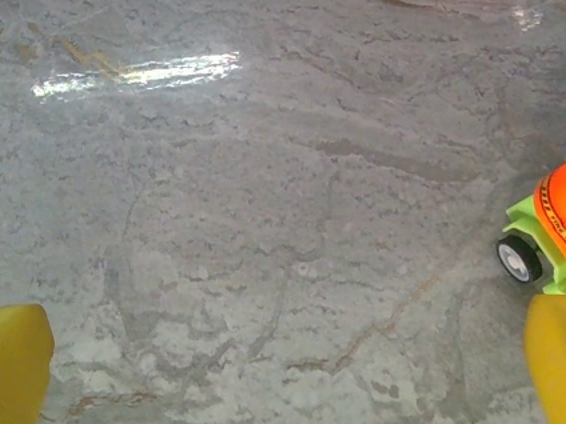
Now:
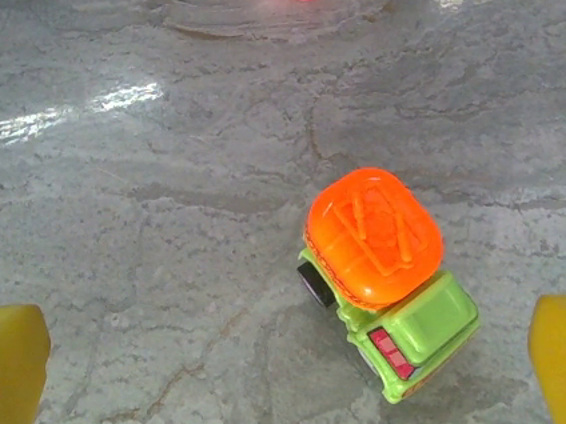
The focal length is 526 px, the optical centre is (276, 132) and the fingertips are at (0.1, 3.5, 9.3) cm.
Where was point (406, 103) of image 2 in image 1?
out of view
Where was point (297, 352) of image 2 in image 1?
[489, 325]
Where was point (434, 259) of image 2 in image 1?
out of view
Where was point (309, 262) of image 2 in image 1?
[519, 234]
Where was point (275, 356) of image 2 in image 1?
[468, 326]
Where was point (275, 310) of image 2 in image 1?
[467, 281]
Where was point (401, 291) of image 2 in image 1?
out of view
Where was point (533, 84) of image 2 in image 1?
out of view
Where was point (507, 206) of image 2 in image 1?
out of view
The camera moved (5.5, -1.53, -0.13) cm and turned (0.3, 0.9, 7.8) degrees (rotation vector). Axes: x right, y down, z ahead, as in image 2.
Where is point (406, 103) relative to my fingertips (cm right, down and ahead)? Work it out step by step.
Match in image 1: out of view, so can't triangulate
Depth ≈ 16.4 cm
Right of the camera = (x - centre x) * depth / focal length = (406 - 276) * 16.4 / 526 = 4.1 cm
Down from the camera = (y - centre y) * depth / focal length = (103 - 132) * 16.4 / 526 = -0.9 cm
From the fingertips = (right, down, depth) - fingertips = (4.1, -0.9, 16.4) - (0.1, 3.5, 9.3) = (4.0, -4.4, 7.1) cm
If I closed now, would that point be between the fingertips? no
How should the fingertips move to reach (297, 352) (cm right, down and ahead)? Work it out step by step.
Match in image 1: (489, 325)
Lens distortion: small
With the camera's turn undone = (489, 325) rotated by (-0.3, -0.9, -7.8) degrees = (504, 297)
Parallax in x = 504 - 297 = 207 px
Pixels from centre = 504 - 276 = 228 px
Depth = (focal length * move right - pixels from centre * move ahead) / parallax = (526 * 5.5 - 228 * (-0.13)) / 207 = (2893 - (-29.64)) / 207 = 2922.64 / 207 = 14.1 cm
Right of the camera = (x - centre x) * depth / focal length = (297 - 276) * 14.1 / 526 = 0.6 cm
Down from the camera = (y - centre y) * depth / focal length = (352 - 132) * 14.1 / 526 = 5.9 cm
From the fingertips = (right, down, depth) - fingertips = (0.6, 5.9, 14.1) - (0.1, 3.5, 9.3) = (0.5, 2.4, 4.8) cm
If I closed now, would that point be between the fingertips? no
